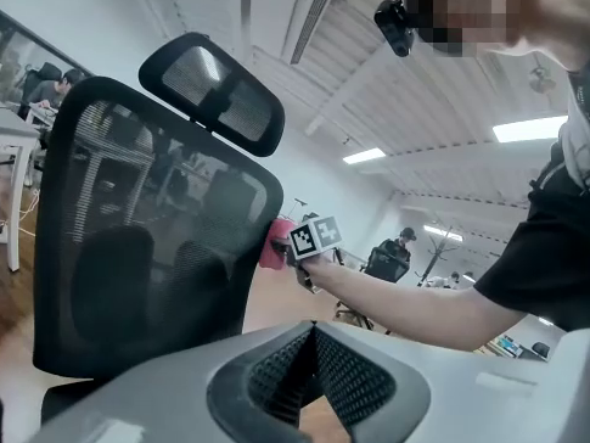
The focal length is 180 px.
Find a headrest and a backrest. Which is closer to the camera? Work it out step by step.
Headrest: pixel (230, 102), depth ≈ 31.4 cm
Backrest: pixel (385, 267), depth ≈ 200.7 cm
Depths: 31.4 < 200.7
Closer to the camera: headrest
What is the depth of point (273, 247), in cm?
45.0
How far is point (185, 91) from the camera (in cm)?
25.1
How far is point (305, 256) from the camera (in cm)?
34.7
